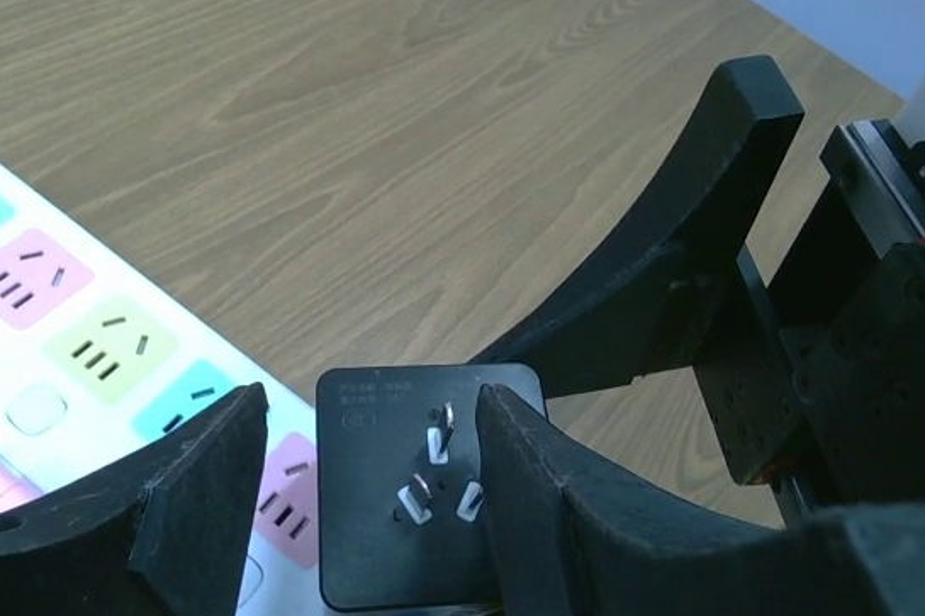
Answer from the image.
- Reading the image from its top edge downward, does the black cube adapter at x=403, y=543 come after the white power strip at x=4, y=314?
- yes
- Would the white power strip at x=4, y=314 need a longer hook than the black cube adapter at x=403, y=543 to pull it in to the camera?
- yes
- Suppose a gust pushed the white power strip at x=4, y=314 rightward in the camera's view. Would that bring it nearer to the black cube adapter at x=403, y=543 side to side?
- yes
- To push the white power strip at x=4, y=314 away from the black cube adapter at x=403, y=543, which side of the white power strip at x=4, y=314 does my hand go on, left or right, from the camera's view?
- right
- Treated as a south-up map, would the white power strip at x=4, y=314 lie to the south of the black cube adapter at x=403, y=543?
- yes
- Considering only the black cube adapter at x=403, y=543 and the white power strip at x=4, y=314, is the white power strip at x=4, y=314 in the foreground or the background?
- the background
